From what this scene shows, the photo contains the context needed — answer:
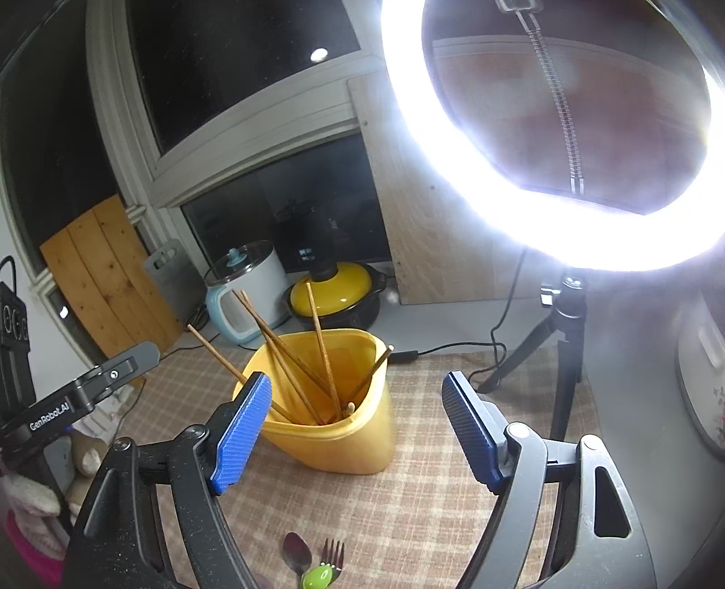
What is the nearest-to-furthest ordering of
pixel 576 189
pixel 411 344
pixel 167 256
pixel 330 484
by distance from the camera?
1. pixel 576 189
2. pixel 330 484
3. pixel 411 344
4. pixel 167 256

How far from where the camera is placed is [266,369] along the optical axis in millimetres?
290

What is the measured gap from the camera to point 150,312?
1.985 feet

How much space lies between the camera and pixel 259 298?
20.84 inches

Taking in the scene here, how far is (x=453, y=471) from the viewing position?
0.25m

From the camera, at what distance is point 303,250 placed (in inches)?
26.06

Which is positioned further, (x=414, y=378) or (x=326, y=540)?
(x=414, y=378)

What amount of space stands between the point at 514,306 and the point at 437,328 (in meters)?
0.14

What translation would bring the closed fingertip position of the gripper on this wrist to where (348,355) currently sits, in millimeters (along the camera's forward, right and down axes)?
(164, -11, 22)

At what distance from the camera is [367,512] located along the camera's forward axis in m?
0.24

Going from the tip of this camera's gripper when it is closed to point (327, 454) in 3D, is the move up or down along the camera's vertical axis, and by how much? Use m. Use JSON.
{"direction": "down", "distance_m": 0.107}

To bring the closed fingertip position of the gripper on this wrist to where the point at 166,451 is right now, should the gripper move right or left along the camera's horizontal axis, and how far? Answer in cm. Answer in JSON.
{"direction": "left", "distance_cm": 6.1}

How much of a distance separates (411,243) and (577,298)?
0.32 metres

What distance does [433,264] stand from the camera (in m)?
0.46

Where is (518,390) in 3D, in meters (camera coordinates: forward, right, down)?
(0.304, 0.207, 0.115)

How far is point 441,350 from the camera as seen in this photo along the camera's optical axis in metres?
0.40

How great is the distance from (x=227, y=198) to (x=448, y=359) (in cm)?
63.1

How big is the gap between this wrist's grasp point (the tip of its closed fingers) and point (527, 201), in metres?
0.15

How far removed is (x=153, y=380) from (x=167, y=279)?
28.9cm

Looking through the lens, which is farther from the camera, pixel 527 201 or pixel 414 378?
pixel 414 378

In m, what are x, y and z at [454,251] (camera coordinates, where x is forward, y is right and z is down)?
(0.436, 0.159, -0.082)

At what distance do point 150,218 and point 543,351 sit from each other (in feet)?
3.17

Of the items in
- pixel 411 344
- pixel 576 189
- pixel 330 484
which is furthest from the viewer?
pixel 411 344

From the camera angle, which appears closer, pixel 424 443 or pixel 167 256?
pixel 424 443

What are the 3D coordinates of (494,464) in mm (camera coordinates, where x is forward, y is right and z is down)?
(64, 40, 47)

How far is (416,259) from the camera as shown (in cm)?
46.6

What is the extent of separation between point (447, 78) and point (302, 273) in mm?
603
